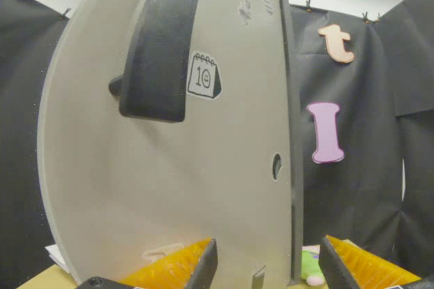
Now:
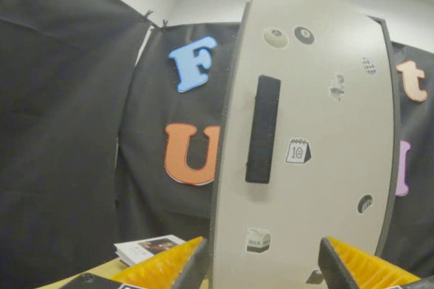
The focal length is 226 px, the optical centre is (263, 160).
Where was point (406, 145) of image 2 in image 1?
[335, 107]
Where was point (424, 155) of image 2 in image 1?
[357, 117]
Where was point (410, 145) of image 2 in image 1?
[339, 107]
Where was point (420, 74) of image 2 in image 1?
[345, 36]
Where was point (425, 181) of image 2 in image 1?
[362, 145]
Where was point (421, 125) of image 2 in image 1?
[350, 87]
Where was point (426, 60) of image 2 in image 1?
[351, 23]
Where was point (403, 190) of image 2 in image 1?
[338, 154]
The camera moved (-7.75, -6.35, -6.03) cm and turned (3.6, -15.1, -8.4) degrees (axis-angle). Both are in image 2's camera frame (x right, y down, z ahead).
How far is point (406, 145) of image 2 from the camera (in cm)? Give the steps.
Match in image 1: (335, 107)
Lens distortion: too large to triangulate
Depth by eye ~ 94.7 cm
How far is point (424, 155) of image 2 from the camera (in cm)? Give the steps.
Match in image 1: (357, 117)
Lens distortion: too large to triangulate
Depth by eye ~ 94.7 cm
